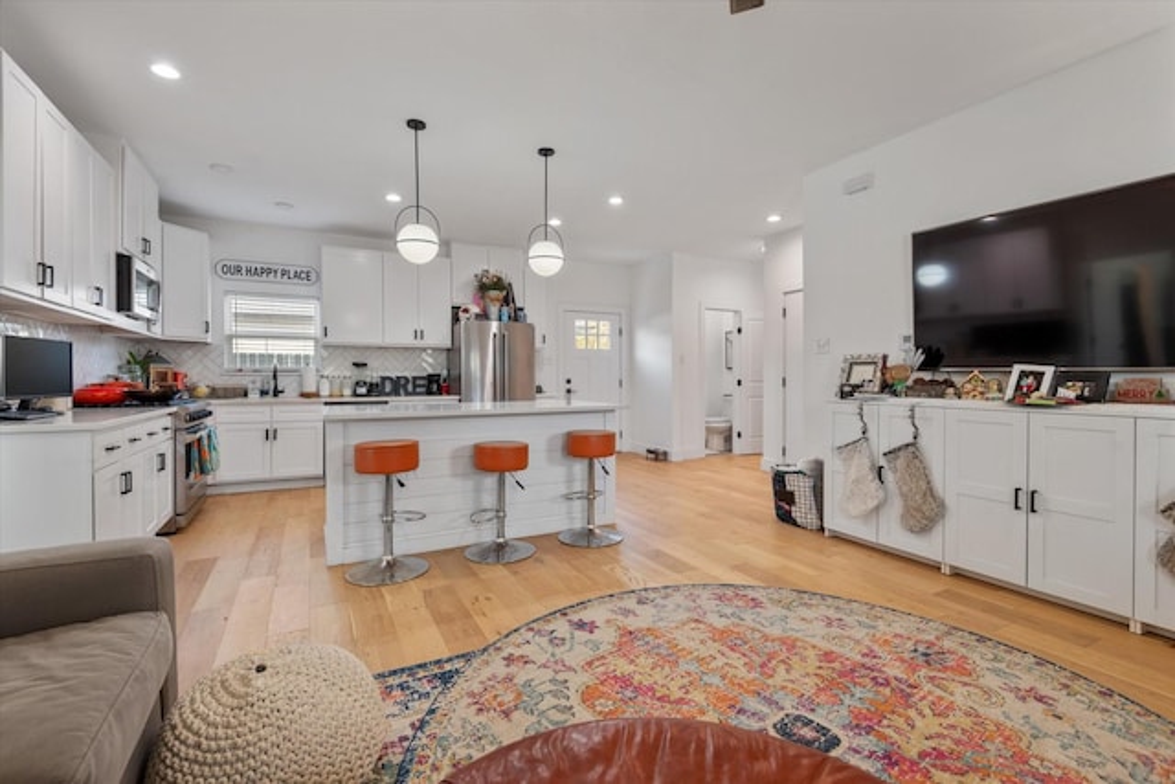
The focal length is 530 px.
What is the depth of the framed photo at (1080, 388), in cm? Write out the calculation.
Edges: (1053, 383), (1108, 387)
True size ≈ 29.0 cm
Apparent size = sqrt((1108 - 1053)^2 + (387 - 383)^2) = 55 px
Distance from the camera = focal length * true size / apparent size = 530 * 29.0 / 55 = 279.5 cm
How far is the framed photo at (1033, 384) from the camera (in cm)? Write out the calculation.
Edges: (1007, 382), (1052, 382)
True size ≈ 24.2 cm
Apparent size = 1052 - 1007 = 45 px
Distance from the camera = focal length * true size / apparent size = 530 * 24.2 / 45 = 285.0 cm
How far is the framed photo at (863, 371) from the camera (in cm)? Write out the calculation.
Edges: (840, 374), (882, 374)
True size ≈ 31.3 cm
Apparent size = 882 - 840 = 42 px
Distance from the camera = focal length * true size / apparent size = 530 * 31.3 / 42 = 395.0 cm
